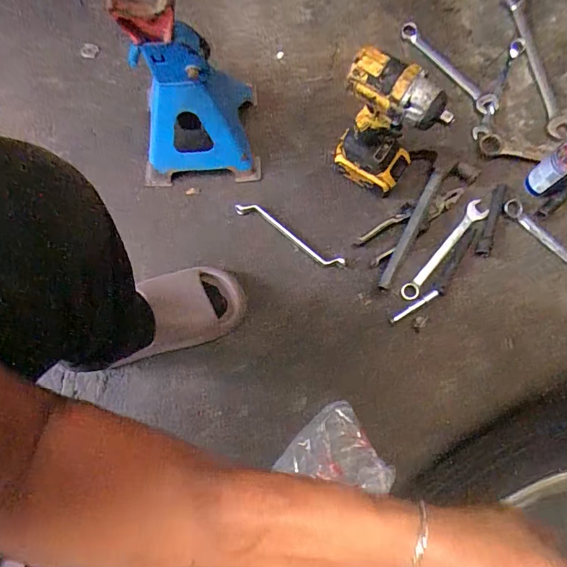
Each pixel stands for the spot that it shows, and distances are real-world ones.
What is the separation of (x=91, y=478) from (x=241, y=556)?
9.3 centimetres

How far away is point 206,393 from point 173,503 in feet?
1.473

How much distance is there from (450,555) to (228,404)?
1.632 feet

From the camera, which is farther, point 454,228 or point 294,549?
point 454,228

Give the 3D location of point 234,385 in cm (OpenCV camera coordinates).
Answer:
(-7.9, 16.5, 68.2)

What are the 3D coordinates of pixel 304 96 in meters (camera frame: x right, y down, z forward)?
(0.038, -0.343, 0.799)

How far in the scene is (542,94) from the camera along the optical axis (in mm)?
785

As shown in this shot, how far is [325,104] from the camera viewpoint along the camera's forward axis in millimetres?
803

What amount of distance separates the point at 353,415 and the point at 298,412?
0.085 metres

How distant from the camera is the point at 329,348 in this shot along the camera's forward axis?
69.3 cm

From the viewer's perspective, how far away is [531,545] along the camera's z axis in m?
0.214

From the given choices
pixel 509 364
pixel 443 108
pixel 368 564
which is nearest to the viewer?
pixel 368 564

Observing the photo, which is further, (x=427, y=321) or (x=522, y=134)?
(x=522, y=134)

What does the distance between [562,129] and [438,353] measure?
471 millimetres

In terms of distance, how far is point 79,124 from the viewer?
92.2cm

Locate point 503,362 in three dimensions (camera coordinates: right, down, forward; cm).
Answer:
(34.6, 12.5, 66.8)

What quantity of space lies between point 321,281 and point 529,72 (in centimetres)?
55.6

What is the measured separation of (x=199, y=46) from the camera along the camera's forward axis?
554 mm

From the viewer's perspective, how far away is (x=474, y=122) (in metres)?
0.787

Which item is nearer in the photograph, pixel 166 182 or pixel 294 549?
pixel 294 549

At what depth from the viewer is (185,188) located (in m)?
0.745

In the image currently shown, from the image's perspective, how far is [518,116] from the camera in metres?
0.787

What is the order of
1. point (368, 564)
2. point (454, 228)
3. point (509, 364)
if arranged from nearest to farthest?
point (368, 564) < point (509, 364) < point (454, 228)
